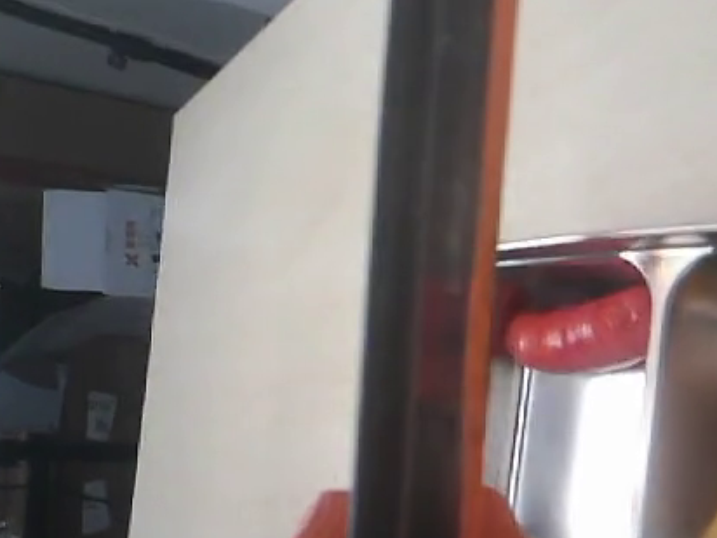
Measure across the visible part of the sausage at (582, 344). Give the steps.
Real size ≈ 2.8 cm
Edge pixels: (573, 305), (589, 371)
Size in pixels = √((589 − 573)² + (371 − 305)²) = 68 px
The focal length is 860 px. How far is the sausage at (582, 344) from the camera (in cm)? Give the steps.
Depth = focal length × real size ÷ size in pixels = 860 × 2.8 ÷ 68 = 35.4 cm
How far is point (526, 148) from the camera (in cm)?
44.0
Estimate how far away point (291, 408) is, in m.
0.637
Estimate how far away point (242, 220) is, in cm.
79.4
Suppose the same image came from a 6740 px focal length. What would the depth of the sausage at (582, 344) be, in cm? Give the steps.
Depth = focal length × real size ÷ size in pixels = 6740 × 2.8 ÷ 68 = 277.5 cm
